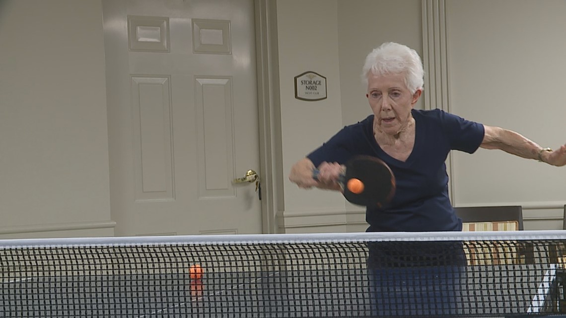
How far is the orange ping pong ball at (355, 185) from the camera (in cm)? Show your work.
Edge pixels: (346, 186), (364, 186)
Actual span ≈ 6.6 cm
Apparent span = 364 - 346 = 18 px
Focal length ≈ 1740 px
Depth = focal length * actual span / apparent span = 1740 * 6.6 / 18 = 638.0 cm
